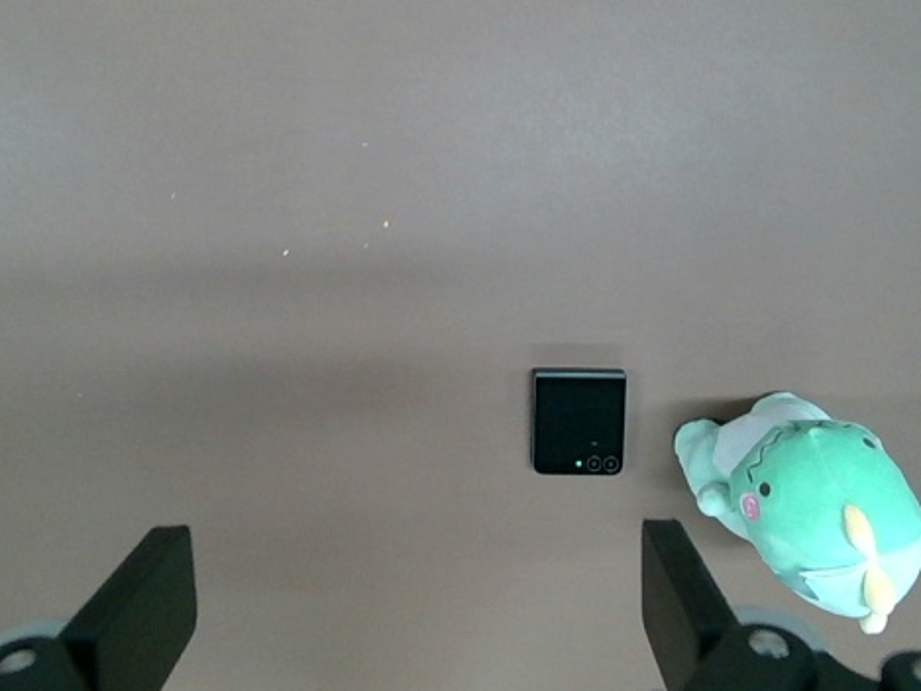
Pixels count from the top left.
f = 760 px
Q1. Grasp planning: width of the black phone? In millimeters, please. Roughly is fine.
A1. 70

